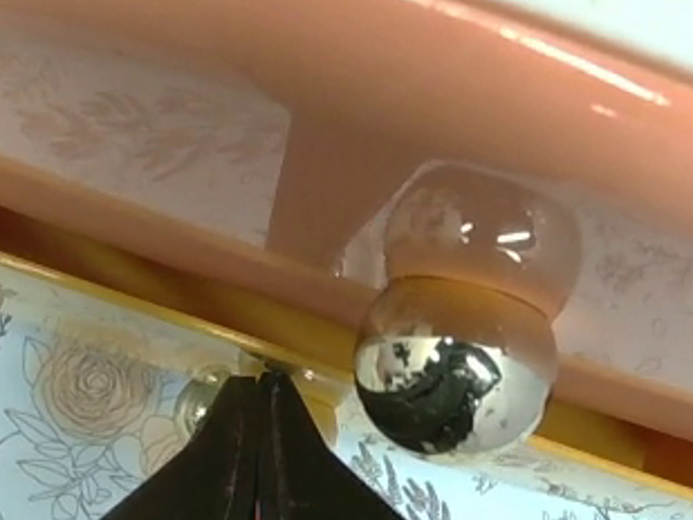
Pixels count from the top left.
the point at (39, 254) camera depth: 4.9 inches.
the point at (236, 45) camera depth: 2.6 inches.
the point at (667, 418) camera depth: 5.4 inches.
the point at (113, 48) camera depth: 2.8 inches.
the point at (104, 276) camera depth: 5.0 inches.
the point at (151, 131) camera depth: 3.3 inches.
